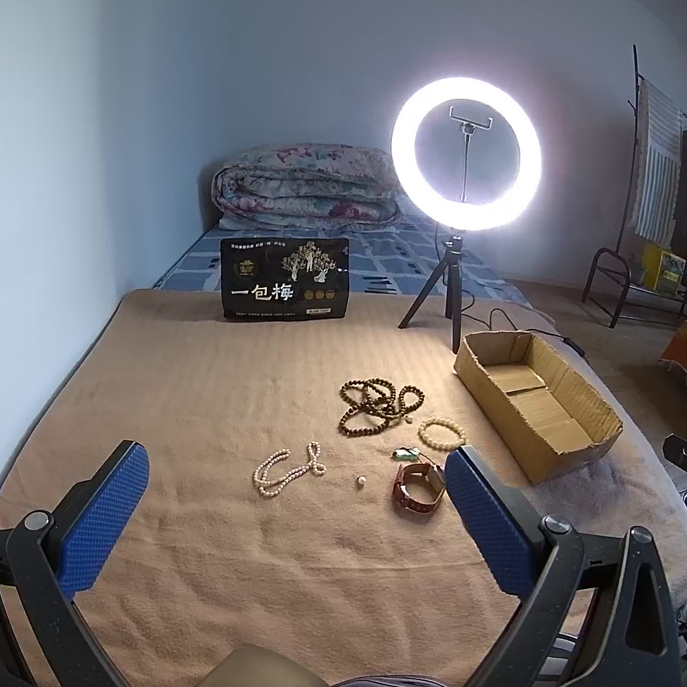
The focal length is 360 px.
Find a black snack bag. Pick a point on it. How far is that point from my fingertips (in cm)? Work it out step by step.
Where the fingertips would meet: at (293, 438), depth ~ 13.1 cm
Black snack bag: at (285, 279), depth ~ 64.1 cm
Forward = object depth - fingertip depth = 64.1 - 13.1 = 51.0 cm
Right of the fingertips ~ -1.5 cm
Down from the fingertips ~ -15.4 cm
Distance = sqrt(forward**2 + right**2 + down**2) = sqrt(51.0**2 + (-1.5)**2 + (-15.4)**2) = 53.3 cm
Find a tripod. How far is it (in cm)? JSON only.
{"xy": [465, 153], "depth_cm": 46.6}
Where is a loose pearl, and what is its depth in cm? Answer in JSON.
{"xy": [360, 481], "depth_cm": 36.3}
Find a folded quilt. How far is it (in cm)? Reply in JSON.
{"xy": [304, 188], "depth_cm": 121.3}
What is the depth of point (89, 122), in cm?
47.6
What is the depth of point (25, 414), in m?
0.40
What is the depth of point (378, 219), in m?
1.28
